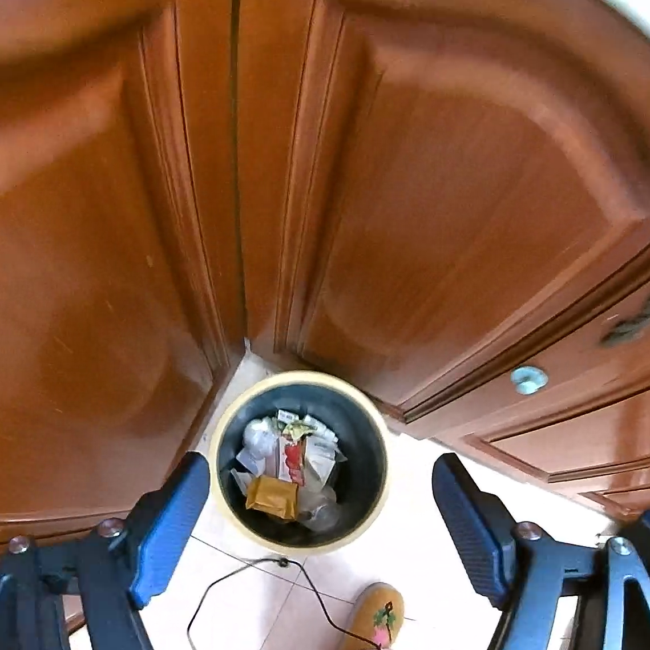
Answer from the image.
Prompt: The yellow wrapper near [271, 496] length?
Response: 76 millimetres

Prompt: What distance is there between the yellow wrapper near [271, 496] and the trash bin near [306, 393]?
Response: 163 millimetres

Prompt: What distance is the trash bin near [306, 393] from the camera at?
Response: 517 millimetres

